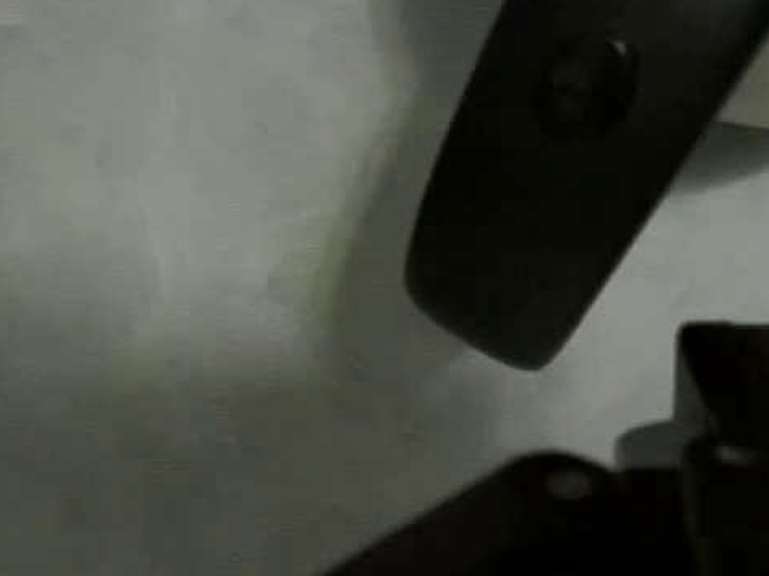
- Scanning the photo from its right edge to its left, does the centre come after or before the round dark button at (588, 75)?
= after
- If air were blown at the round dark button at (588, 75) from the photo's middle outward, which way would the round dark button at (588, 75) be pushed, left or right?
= right
